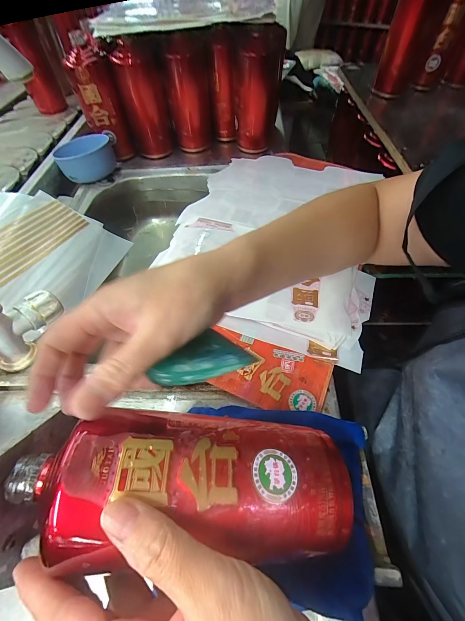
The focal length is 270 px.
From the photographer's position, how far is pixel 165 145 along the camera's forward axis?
563 mm

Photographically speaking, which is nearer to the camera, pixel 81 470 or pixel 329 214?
pixel 81 470

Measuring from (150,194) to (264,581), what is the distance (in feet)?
1.989

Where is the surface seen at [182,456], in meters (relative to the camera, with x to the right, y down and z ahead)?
(-0.028, 0.081, 0.153)

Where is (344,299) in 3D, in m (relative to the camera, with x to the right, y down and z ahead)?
(0.143, -0.014, 0.350)

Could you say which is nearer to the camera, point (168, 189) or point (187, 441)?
point (187, 441)

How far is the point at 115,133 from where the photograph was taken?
0.517 metres

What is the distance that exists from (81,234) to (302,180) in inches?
16.03

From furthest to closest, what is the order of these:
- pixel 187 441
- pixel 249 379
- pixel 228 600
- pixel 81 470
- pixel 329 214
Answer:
pixel 249 379, pixel 329 214, pixel 187 441, pixel 81 470, pixel 228 600

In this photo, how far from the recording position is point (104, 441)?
0.148 m

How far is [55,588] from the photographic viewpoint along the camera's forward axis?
13.3cm

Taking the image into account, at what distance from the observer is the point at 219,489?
0.484ft

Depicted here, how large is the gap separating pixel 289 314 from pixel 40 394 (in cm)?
25.7

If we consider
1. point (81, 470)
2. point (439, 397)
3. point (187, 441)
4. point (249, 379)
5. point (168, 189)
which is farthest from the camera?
point (168, 189)

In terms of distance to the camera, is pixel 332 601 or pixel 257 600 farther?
pixel 332 601

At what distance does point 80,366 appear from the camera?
0.652ft

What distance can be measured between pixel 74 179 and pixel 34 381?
0.470 m

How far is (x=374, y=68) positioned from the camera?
0.649 metres

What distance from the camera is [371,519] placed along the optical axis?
0.720 feet

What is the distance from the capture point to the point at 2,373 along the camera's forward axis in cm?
31.0

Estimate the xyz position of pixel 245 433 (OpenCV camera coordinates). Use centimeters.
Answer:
(0.9, 7.9, 17.6)

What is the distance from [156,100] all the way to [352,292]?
0.490 meters

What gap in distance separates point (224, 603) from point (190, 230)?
415mm
